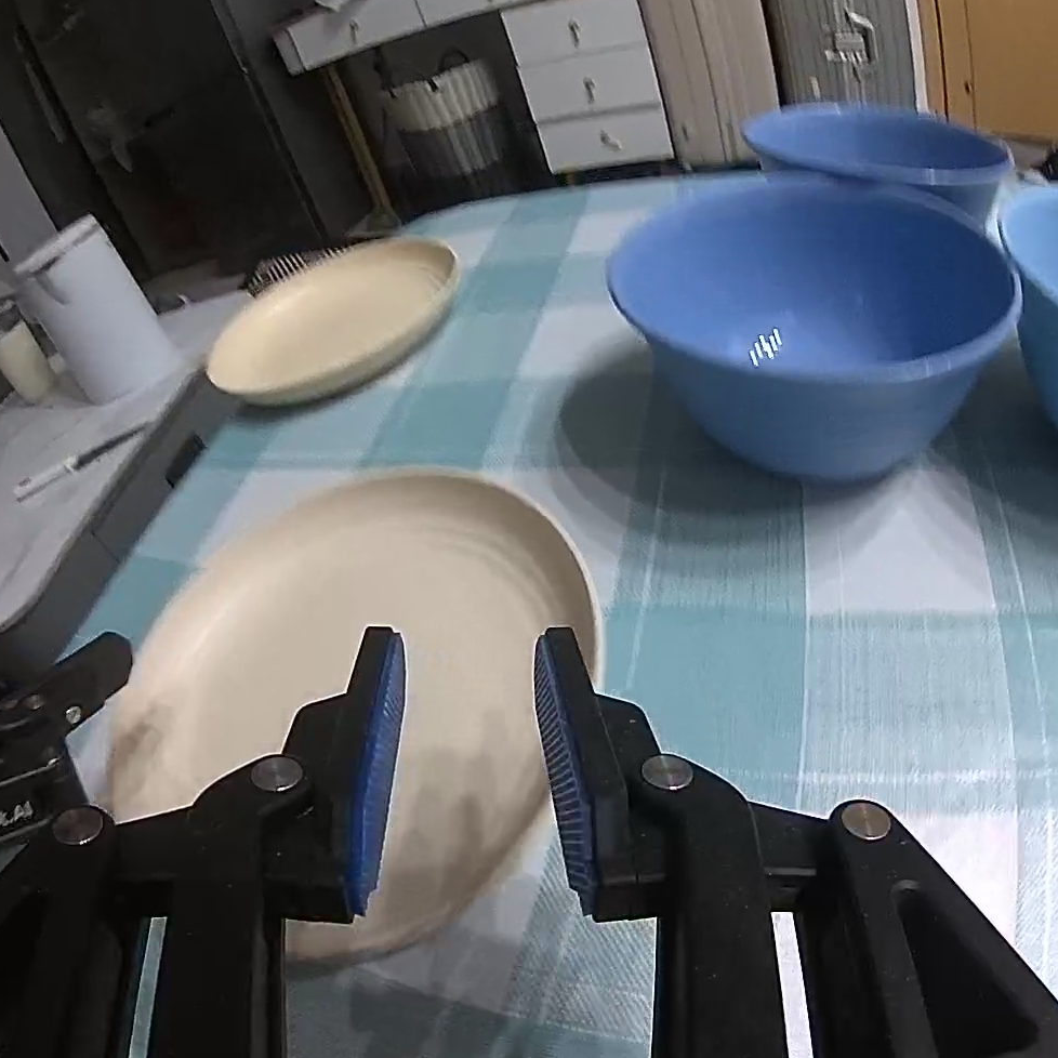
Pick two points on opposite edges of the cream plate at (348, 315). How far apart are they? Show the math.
Actual span: about 19.1 cm
Opposite edges: (211, 380), (459, 270)
Span in the image = sqrt((459 - 211)^2 + (380 - 270)^2) = 271 px
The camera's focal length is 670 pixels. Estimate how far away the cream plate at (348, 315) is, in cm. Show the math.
Depth = focal length * actual span / span in the image = 670 * 19.1 / 271 = 47.2 cm
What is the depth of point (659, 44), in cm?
127.7
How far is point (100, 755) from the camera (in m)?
0.256
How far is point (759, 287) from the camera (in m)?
0.289
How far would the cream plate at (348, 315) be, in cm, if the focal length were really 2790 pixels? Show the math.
Depth = focal length * actual span / span in the image = 2790 * 19.1 / 271 = 196.6 cm
